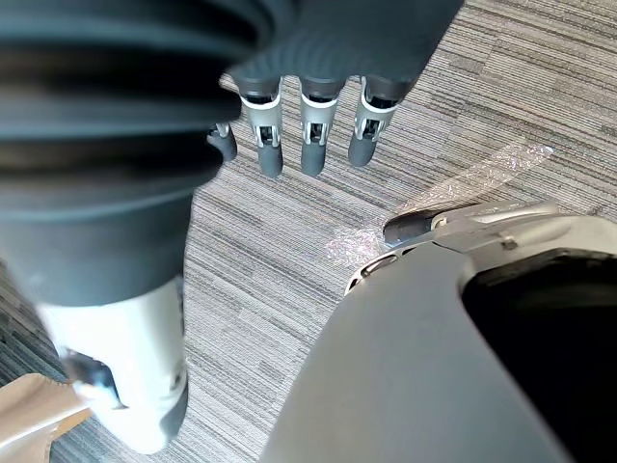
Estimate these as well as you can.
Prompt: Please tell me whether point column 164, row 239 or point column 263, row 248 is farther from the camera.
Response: point column 263, row 248

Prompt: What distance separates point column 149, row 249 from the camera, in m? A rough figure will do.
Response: 0.06

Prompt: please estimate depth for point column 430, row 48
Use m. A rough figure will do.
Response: 0.08

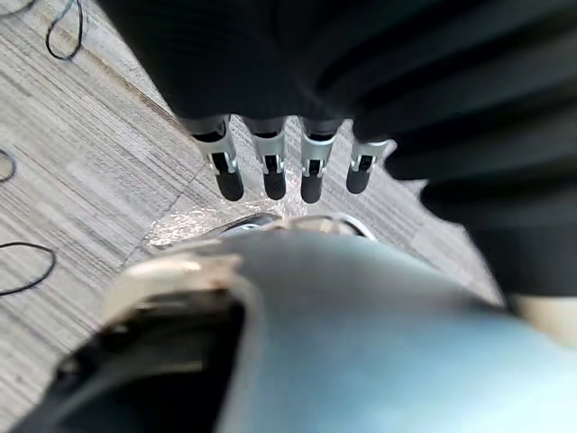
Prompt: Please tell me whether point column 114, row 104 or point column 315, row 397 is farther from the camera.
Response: point column 114, row 104

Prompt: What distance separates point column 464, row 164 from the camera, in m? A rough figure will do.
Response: 0.07

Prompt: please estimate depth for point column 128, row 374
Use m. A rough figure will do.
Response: 0.10

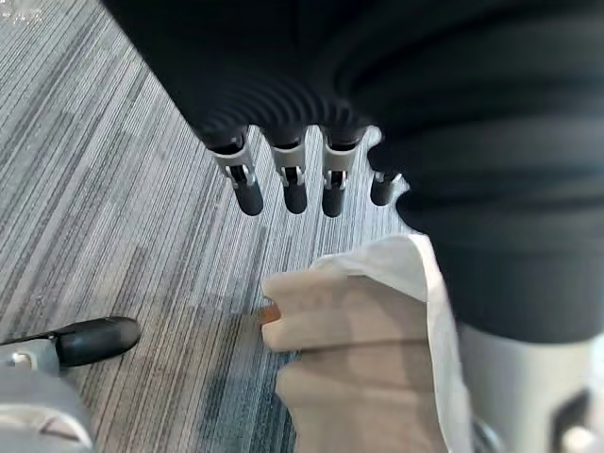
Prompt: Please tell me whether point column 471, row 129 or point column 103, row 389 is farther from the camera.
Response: point column 103, row 389

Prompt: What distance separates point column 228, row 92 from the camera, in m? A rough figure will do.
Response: 0.08

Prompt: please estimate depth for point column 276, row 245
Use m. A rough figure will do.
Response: 0.68

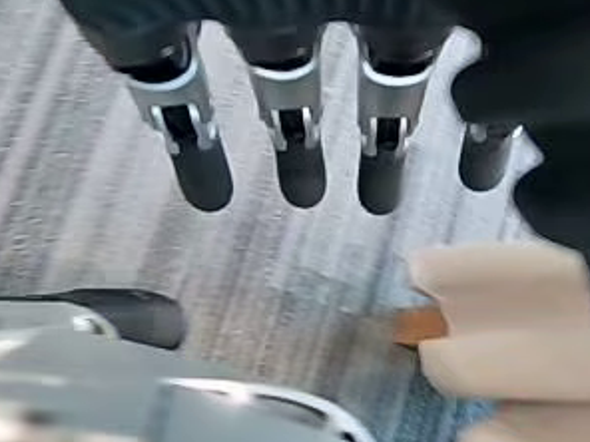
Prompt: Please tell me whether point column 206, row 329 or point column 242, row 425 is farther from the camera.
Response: point column 206, row 329

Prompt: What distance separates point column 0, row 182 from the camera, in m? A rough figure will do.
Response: 0.54

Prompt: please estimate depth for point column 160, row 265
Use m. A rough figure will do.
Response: 0.56

